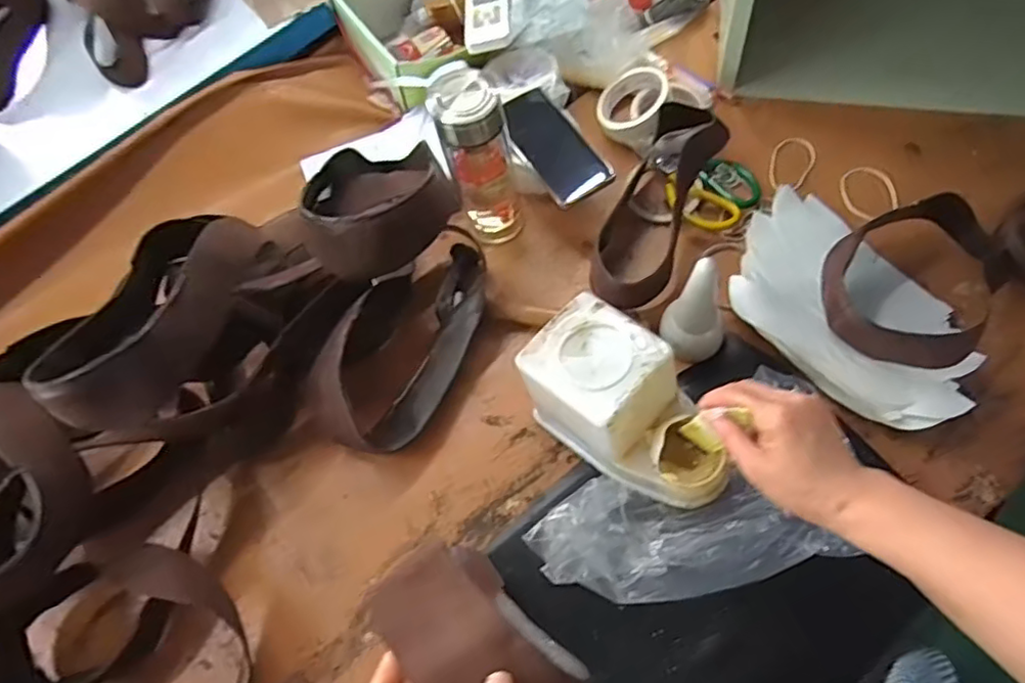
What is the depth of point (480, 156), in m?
0.653
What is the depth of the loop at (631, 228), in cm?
73.7
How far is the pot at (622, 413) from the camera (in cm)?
61.9
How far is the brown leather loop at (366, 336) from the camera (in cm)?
66.8
